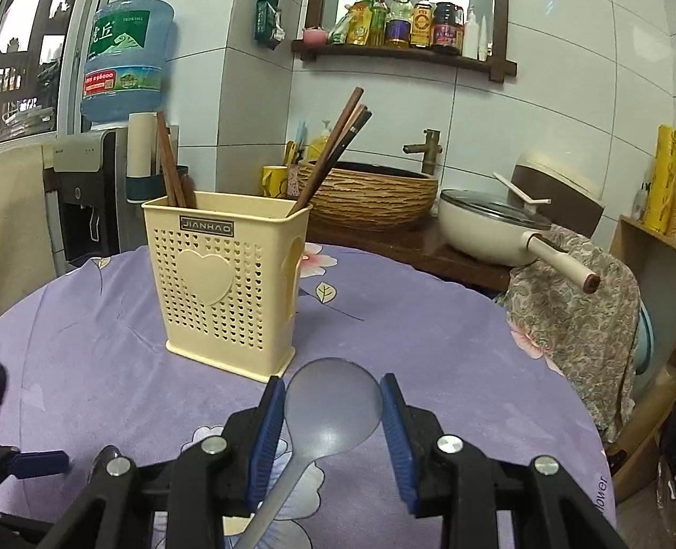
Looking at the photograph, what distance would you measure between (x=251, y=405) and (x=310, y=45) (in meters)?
1.13

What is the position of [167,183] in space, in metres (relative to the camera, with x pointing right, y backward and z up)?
(-0.162, -0.277, 0.090)

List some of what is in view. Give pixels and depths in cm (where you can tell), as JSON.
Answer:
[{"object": "draped chair", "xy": [576, 323], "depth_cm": 59.7}, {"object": "water dispenser", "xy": [82, 194]}, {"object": "cream pan", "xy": [496, 232], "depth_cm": 61.6}, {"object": "cream perforated utensil holder", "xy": [227, 280], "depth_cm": 25.3}, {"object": "translucent plastic spoon", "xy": [332, 411], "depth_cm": 11.4}, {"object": "woven basin", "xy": [370, 194], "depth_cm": 72.9}]

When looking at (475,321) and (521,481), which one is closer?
(521,481)

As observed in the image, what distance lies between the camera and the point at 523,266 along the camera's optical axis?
658 mm

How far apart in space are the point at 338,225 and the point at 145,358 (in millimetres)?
593

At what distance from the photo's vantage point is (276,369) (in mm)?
292

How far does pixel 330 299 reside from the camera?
1.462ft

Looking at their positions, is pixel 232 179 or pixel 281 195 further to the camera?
pixel 281 195

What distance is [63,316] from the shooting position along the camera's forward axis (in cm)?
32.1

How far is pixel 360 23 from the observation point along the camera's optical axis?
863 mm

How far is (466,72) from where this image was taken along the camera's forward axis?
0.89 meters

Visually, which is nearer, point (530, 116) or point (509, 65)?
point (509, 65)

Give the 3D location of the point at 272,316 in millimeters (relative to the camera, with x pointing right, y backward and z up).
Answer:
(-53, -262, -34)

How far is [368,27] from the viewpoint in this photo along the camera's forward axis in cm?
85.7

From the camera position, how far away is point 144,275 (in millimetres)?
446

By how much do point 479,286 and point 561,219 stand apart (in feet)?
1.16

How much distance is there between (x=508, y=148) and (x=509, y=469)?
112.7 centimetres
